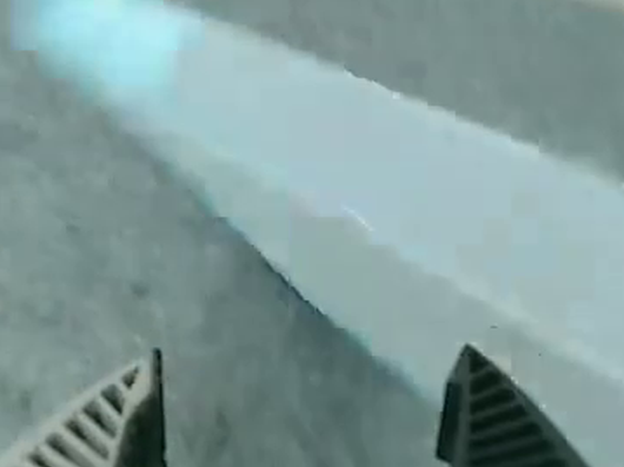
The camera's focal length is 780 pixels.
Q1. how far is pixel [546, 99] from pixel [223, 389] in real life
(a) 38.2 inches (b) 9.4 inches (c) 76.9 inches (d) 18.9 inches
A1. (b)

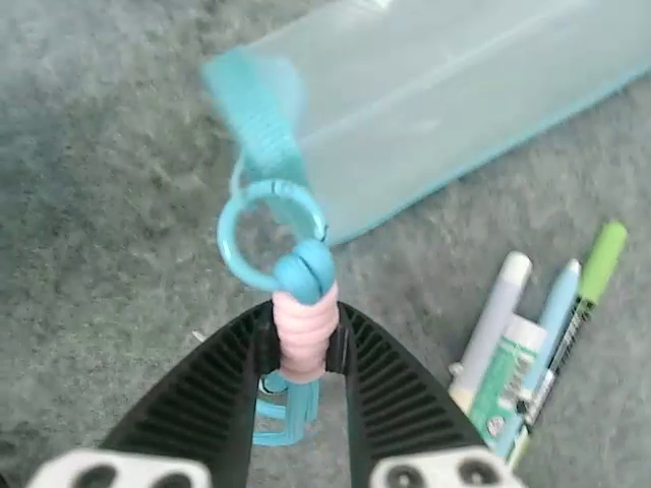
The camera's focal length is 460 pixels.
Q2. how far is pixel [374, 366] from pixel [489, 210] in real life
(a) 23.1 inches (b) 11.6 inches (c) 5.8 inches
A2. (c)

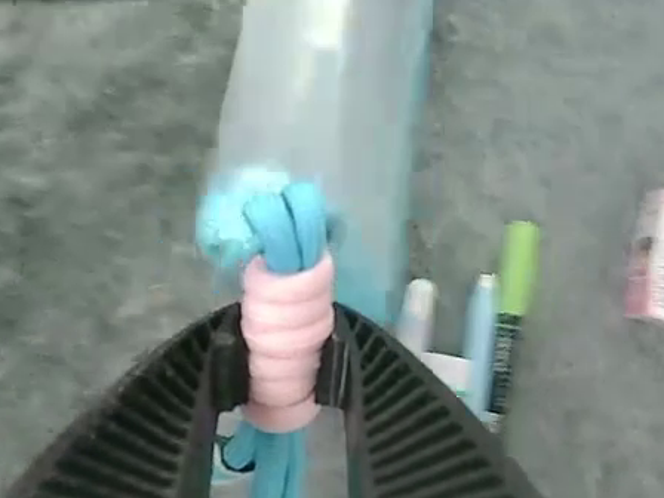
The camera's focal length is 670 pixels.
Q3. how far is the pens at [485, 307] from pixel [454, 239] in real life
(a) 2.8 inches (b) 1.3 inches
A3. (b)

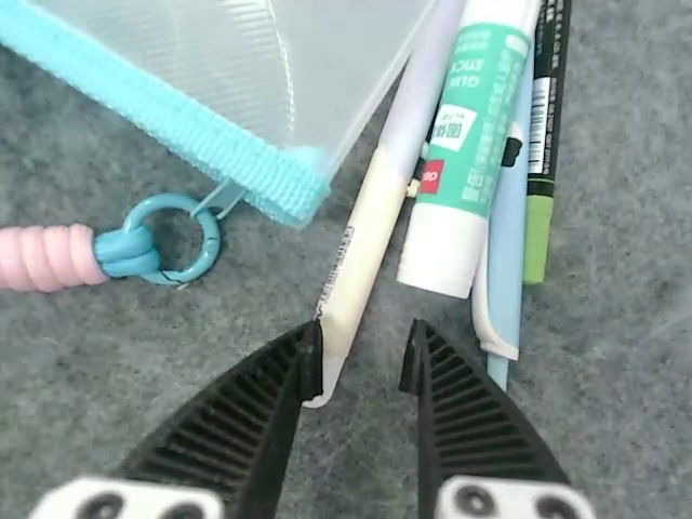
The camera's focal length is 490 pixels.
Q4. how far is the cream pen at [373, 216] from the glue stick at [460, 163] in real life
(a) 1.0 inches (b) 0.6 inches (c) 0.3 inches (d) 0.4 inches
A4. (a)

